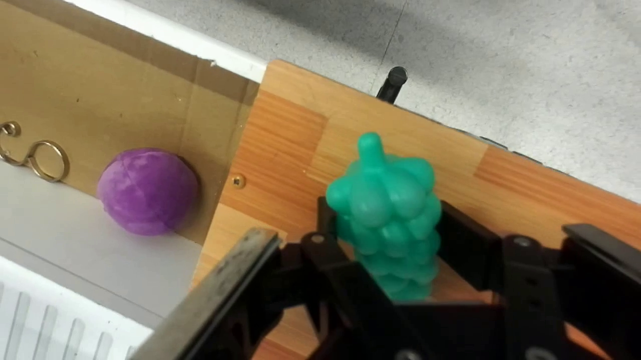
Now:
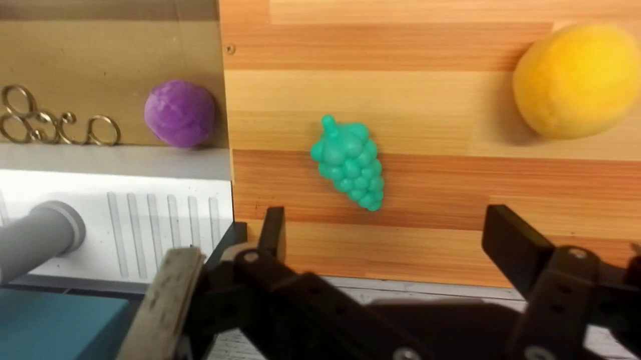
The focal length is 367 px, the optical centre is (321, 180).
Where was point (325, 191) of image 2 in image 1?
out of view
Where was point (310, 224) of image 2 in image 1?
out of view
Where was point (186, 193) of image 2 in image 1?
[102, 327]
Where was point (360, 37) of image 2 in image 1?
hidden
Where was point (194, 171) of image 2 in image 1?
[128, 288]
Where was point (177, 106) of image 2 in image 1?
[144, 192]
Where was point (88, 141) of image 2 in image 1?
[25, 164]
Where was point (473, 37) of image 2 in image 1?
hidden
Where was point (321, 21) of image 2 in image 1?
hidden
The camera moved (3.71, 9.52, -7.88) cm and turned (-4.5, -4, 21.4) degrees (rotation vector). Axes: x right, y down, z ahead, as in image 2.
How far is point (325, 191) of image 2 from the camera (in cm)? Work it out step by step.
Same point in image 1: out of view, so can't triangulate
Estimated depth ≈ 29.6 cm
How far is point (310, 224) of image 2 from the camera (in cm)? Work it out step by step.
Same point in image 1: out of view, so can't triangulate
Estimated depth ≈ 30.7 cm
